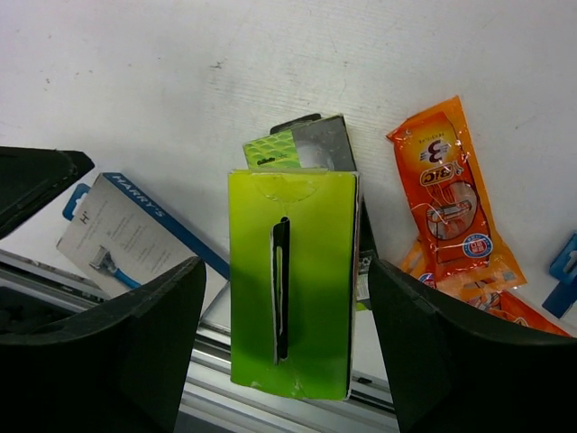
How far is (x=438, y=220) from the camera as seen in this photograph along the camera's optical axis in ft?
1.123

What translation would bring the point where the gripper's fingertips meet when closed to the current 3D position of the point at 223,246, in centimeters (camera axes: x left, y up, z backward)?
(7.0, -1.7, -25.8)

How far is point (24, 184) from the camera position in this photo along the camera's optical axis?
15.5 cm

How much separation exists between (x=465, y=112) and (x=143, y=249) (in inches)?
14.18

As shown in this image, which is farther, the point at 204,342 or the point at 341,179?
the point at 204,342

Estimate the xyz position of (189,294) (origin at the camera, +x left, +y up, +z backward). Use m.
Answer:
(0.035, -0.029, -0.129)

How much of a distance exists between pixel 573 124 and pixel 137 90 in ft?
1.470

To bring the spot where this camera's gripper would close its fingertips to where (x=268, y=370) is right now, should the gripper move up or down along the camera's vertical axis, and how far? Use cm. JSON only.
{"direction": "down", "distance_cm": 4.8}

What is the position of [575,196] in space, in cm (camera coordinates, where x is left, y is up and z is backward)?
(-27.1, 1.8, -32.9)

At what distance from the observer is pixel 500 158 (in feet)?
1.111

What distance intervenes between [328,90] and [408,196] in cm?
13.5

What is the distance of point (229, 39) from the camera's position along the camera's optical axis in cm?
37.8

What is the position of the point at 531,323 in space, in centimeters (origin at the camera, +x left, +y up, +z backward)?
(-23.2, -10.2, -33.2)

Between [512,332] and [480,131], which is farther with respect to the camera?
[480,131]

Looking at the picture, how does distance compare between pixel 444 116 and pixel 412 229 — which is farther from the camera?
pixel 412 229

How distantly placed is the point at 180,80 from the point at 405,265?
314mm

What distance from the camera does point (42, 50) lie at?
42.4cm

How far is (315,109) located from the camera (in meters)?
0.368

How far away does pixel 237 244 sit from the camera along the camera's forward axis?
0.150m

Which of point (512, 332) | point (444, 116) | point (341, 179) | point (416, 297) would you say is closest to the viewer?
point (512, 332)

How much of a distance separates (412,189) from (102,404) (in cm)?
32.7

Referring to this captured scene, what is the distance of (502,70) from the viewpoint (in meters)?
0.330

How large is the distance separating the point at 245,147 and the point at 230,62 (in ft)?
0.373

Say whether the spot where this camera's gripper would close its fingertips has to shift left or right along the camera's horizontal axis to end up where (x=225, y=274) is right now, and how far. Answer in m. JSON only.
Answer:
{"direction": "left", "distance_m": 0.063}

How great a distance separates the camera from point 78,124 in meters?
0.426

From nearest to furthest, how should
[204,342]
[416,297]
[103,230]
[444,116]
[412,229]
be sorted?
[416,297] → [444,116] → [412,229] → [103,230] → [204,342]

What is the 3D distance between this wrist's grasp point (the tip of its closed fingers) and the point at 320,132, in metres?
0.194
